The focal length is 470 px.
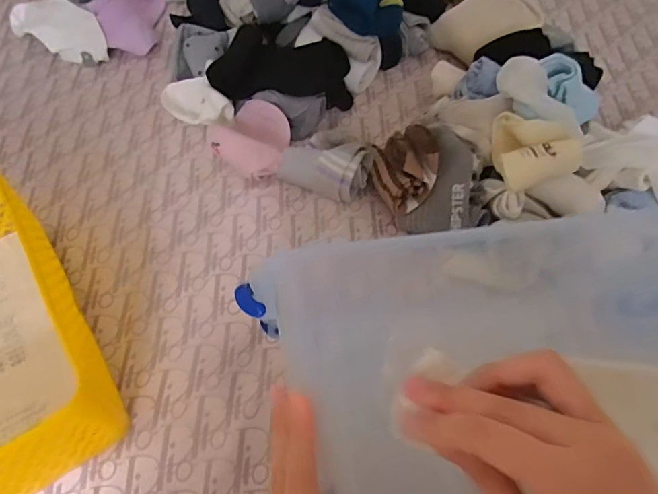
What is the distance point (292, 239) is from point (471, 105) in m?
0.24

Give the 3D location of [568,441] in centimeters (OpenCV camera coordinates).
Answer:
(10.5, 8.6, 20.7)

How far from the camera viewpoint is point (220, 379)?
0.43 meters

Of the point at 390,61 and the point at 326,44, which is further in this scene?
the point at 390,61

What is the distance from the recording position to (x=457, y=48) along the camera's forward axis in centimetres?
61.6

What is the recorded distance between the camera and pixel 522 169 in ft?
1.46

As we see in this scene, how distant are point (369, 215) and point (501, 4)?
1.066 feet

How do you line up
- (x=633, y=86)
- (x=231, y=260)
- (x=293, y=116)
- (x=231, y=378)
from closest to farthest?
(x=231, y=378), (x=231, y=260), (x=293, y=116), (x=633, y=86)

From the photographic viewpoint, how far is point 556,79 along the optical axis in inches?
18.38

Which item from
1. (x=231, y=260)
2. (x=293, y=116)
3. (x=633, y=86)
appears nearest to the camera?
(x=231, y=260)

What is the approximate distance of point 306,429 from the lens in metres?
0.26

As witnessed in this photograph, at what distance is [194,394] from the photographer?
0.42m

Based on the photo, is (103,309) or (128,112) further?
(128,112)

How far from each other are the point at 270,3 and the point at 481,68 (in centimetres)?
27.0

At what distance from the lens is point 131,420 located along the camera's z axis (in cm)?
41.2

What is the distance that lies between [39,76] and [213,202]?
0.31 metres

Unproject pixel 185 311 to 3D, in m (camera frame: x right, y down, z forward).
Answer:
(-0.142, 0.064, 0.466)

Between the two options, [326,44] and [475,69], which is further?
[326,44]

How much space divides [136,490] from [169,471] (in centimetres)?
2.9

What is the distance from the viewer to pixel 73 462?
37.4 cm

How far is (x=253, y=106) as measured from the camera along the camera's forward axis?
56.1 centimetres

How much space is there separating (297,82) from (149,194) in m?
0.22

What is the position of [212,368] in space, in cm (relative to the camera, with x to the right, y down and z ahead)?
(-10.9, 11.3, 43.8)
